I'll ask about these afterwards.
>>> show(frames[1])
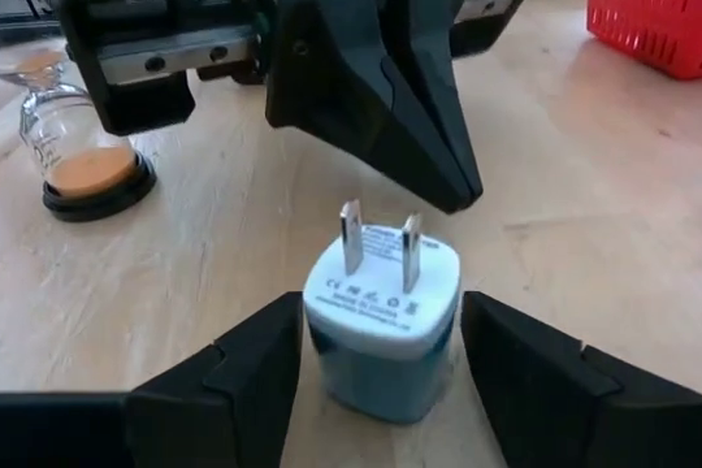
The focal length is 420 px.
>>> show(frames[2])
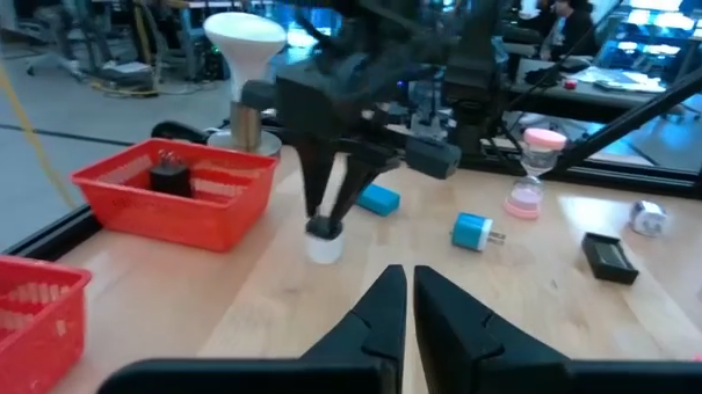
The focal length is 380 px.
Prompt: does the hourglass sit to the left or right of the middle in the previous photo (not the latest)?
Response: Left.

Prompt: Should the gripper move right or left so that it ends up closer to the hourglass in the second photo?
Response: Right.

